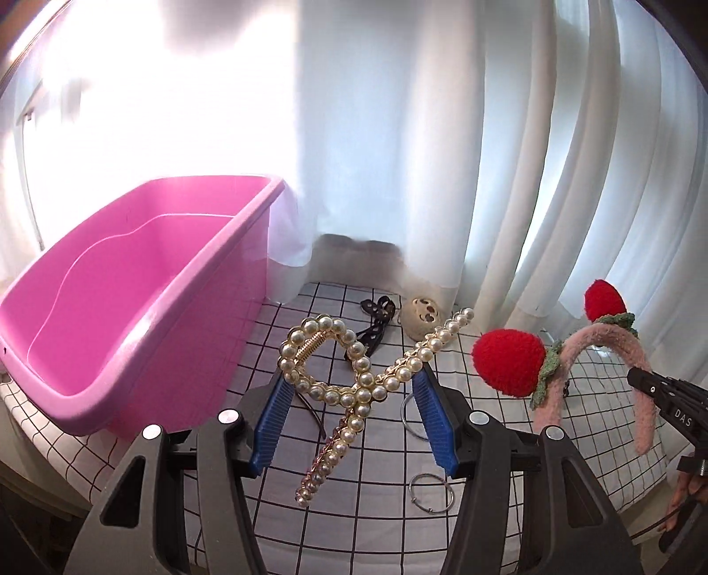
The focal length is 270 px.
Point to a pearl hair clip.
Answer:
(354, 380)

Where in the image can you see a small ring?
[431,491]

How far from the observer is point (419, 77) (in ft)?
0.804

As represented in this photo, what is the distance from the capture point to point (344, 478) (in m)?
0.227

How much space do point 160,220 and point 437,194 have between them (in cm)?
41.8

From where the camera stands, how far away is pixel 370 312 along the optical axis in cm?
41.6

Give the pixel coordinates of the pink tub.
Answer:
[110,319]

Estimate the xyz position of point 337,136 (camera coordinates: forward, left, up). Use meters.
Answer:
(0.333, 0.024, 0.221)

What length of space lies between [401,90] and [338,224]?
0.225 meters

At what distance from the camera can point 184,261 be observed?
15.56 inches

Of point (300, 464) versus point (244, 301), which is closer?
point (300, 464)

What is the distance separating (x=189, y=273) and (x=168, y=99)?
0.354 metres

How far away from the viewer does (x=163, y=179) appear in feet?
1.044

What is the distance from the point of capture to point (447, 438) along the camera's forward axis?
7.0 centimetres

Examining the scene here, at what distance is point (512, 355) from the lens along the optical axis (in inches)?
7.05

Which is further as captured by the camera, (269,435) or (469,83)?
(469,83)

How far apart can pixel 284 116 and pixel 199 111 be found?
185 mm

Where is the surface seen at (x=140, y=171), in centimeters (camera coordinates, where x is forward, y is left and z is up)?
(29.0, 32.9, 19.0)

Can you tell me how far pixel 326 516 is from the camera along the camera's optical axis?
0.630 ft

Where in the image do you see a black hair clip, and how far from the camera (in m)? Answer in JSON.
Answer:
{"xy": [309, 406], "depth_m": 0.285}

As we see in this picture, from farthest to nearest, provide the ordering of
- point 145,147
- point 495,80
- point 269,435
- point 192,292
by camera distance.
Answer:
point 145,147 > point 495,80 > point 192,292 > point 269,435
